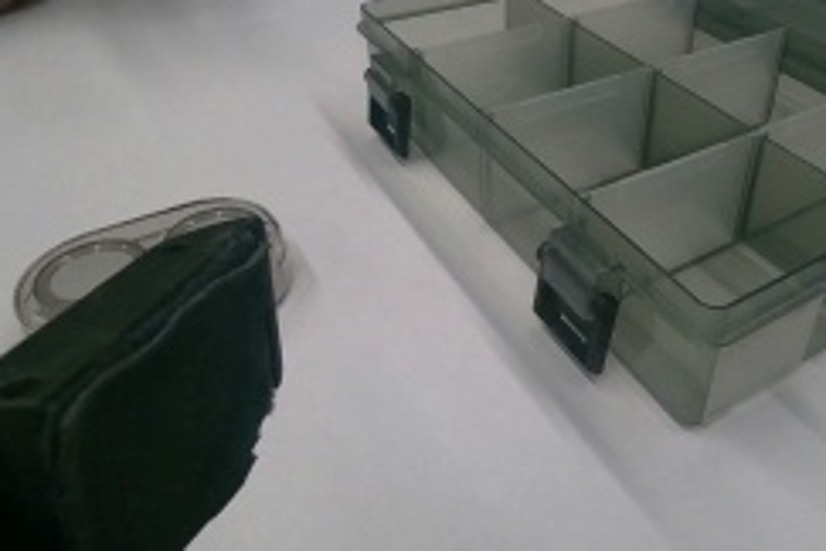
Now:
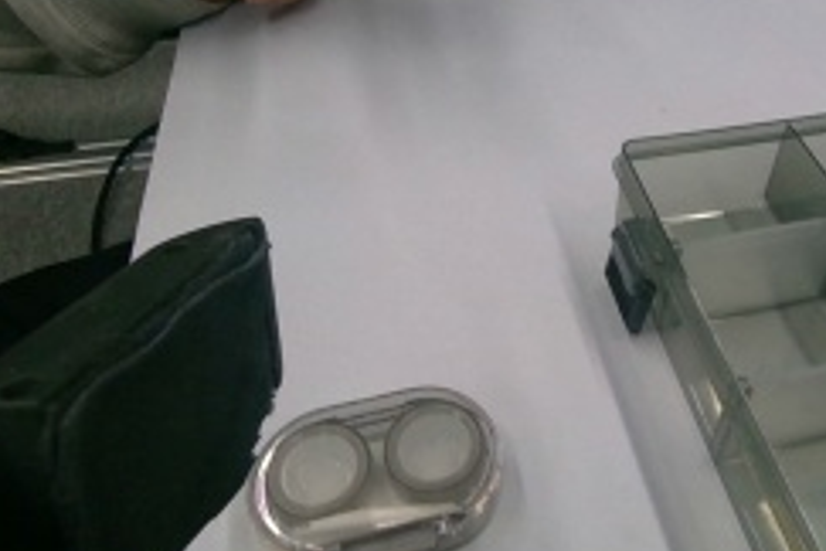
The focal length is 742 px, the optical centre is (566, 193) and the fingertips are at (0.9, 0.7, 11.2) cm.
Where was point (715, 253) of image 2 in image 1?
[456, 51]
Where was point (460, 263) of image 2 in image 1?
[227, 144]
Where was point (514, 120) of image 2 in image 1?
[267, 51]
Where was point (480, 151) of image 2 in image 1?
[236, 74]
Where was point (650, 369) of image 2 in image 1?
[425, 182]
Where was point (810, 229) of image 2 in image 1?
[535, 31]
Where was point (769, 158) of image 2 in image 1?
[500, 11]
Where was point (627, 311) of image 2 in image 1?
[391, 136]
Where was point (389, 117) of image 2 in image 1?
[137, 66]
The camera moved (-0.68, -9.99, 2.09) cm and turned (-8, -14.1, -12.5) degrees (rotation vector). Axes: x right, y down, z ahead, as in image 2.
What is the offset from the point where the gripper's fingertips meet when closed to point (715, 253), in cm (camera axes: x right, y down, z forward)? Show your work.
In image 1: (456, 51)
Lens distortion: small
Without the rotation = (456, 51) rotated by (8, 14.1, 12.5) degrees = (684, -61)
Shift in y = -61 - 253 = -314 px
Pixels from centre = -61 - 193 = -254 px
Depth = (focal length * move down - pixels from centre * move ahead) / shift = (742 * (-9.99) - (-254) * 2.09) / (-314) = (-7412.58 - (-530.86)) / (-314) = -6881.72 / (-314) = 21.9 cm
Right of the camera = (x - centre x) * depth / focal length = (715 - 566) * 21.9 / 742 = 4.4 cm
Down from the camera = (y - centre y) * depth / focal length = (253 - 193) * 21.9 / 742 = 1.8 cm
Offset = (right, down, depth) - fingertips = (4.4, 1.8, 21.9) - (0.9, 0.7, 11.2) = (3.5, 1.1, 10.7) cm
Between the fingers? no
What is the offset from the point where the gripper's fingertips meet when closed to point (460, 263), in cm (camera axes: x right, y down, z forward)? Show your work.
In image 1: (227, 144)
Lens distortion: small
Without the rotation = (227, 144) rotated by (8, 14.1, 12.5) degrees = (451, -4)
Shift in y = -4 - 263 = -267 px
Pixels from centre = -4 - 193 = -197 px
Depth = (focal length * move down - pixels from centre * move ahead) / shift = (742 * (-9.99) - (-197) * 2.09) / (-267) = (-7412.58 - (-411.73)) / (-267) = -7000.85 / (-267) = 26.2 cm
Right of the camera = (x - centre x) * depth / focal length = (460 - 566) * 26.2 / 742 = -3.7 cm
Down from the camera = (y - centre y) * depth / focal length = (263 - 193) * 26.2 / 742 = 2.5 cm
Offset = (right, down, depth) - fingertips = (-3.7, 2.5, 26.2) - (0.9, 0.7, 11.2) = (-4.6, 1.8, 15.0) cm
Between the fingers? no
